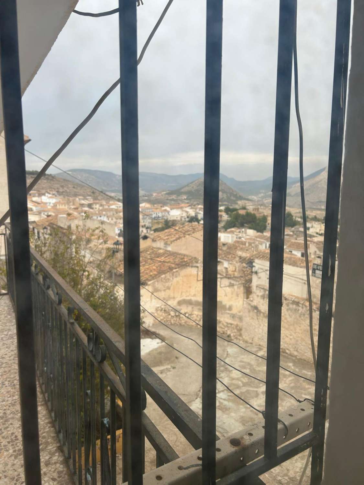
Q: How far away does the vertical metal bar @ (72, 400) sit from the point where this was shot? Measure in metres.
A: 2.229 metres
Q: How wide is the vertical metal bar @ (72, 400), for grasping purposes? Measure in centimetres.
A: 1.7 centimetres
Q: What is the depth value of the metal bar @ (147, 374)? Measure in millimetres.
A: 1884 millimetres
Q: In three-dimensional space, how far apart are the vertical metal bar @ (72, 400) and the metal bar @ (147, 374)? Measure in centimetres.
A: 52.7 centimetres
